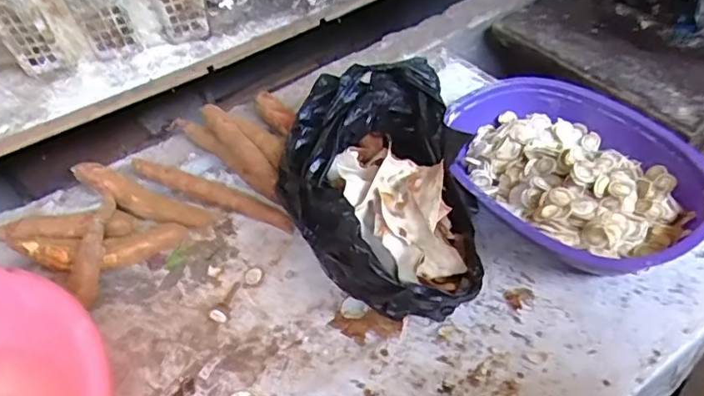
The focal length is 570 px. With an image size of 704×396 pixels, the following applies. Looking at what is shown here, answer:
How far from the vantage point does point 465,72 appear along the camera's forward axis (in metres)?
0.850

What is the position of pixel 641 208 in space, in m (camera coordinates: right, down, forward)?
(0.289, 0.010, 0.562)

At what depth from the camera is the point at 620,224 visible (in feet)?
1.792

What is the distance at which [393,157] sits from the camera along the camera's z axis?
644 mm

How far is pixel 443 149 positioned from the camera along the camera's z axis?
0.631 m

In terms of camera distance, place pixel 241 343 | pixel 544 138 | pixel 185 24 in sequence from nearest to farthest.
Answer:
pixel 241 343, pixel 544 138, pixel 185 24

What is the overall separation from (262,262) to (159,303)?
12.2cm

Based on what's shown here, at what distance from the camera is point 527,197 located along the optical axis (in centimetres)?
59.6

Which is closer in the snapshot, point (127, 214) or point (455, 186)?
point (455, 186)

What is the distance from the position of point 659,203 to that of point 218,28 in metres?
0.724

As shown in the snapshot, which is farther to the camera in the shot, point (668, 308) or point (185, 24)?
point (185, 24)

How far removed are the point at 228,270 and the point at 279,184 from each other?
0.116 meters

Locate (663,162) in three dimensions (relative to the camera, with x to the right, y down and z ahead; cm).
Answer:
(33.7, -3.9, 60.8)

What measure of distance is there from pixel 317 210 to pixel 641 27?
59.1cm

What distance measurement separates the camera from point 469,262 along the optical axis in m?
0.573

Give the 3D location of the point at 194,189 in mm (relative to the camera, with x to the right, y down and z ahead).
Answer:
(-201, -11, 730)

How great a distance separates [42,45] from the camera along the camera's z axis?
877 mm

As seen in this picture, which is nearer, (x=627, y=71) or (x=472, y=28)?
(x=627, y=71)

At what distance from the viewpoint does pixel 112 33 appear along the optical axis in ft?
2.944

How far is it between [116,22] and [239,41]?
0.615ft

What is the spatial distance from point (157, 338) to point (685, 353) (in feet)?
1.721

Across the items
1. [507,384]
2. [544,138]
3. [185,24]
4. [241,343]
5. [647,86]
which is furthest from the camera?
[185,24]

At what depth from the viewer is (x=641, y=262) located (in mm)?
509
